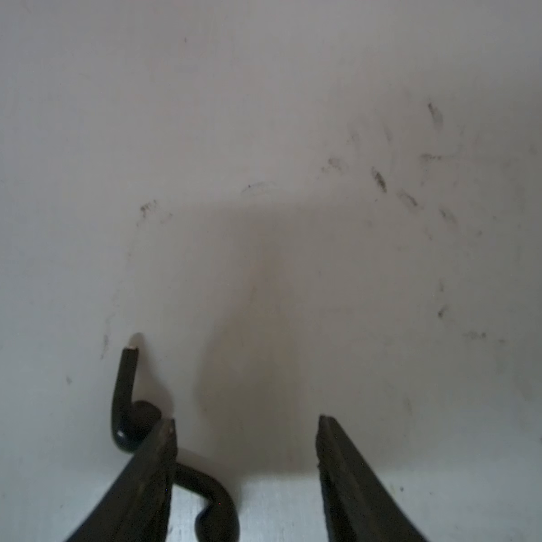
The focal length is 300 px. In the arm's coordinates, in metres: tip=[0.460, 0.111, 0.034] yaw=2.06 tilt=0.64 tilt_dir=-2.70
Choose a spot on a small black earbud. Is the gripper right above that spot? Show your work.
Small black earbud: at (134, 414)
Spot straight below the gripper: (241, 417)
Error right in the picture ≈ -0.037 m
Error up in the picture ≈ 0.004 m
Picture right, in the arm's axes = (cos(yaw), sin(yaw)) = (cos(2.06), sin(2.06)) = (-0.470, 0.883)
Picture up, in the arm's axes = (-sin(yaw), cos(yaw)) = (-0.883, -0.470)
Move = error right × picture right + error up × picture up = -0.037 × (-0.470, 0.883) + 0.004 × (-0.883, -0.470) = (0.014, -0.035) m
Target = tip + move = (0.460, 0.111) + (0.014, -0.035) = (0.474, 0.076) m
Length of the move = √(0.014² + (-0.035)²) = 0.038 m
Lined up (within 0.02 m)? 0.038 ≥ 0.02, so no
